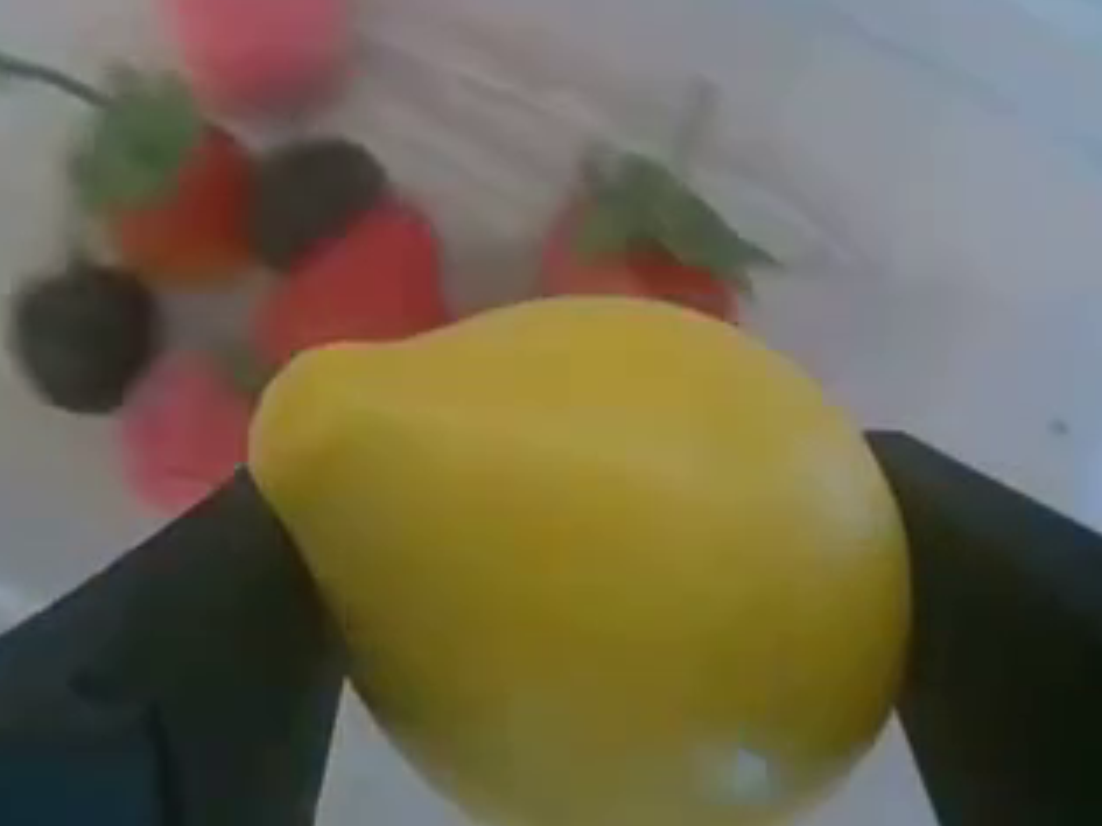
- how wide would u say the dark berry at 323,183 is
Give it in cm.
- 2.2 cm or so.
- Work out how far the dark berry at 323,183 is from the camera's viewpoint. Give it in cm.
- That's 17.5 cm.
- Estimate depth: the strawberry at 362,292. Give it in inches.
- 6.7 in, roughly.
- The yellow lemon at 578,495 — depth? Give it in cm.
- Depth: 7.9 cm.
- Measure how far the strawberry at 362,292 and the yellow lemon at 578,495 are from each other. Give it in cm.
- 9.7 cm
